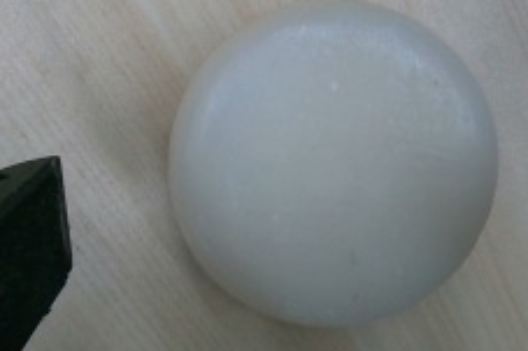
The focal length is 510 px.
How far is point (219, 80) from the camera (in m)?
0.096
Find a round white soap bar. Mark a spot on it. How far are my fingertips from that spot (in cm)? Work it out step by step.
Where the fingertips would meet: pixel (304, 170), depth ≈ 11.2 cm
Round white soap bar: pixel (333, 161), depth ≈ 9.5 cm
Forward = object depth − fingertip depth = 9.5 − 11.2 = -1.7 cm
Right of the fingertips ≈ 0.4 cm
Down from the fingertips ≈ -0.3 cm
Distance = √(forward² + right² + down²) = √((-1.7)² + 0.4² + (-0.3)²) = 1.8 cm
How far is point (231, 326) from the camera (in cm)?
13.8
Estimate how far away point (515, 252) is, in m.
0.140
